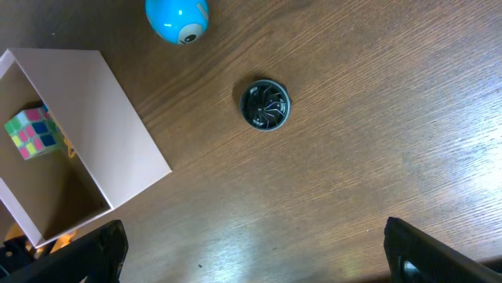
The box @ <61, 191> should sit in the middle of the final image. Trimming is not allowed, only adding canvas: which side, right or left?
left
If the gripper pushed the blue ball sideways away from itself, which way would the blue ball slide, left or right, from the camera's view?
left
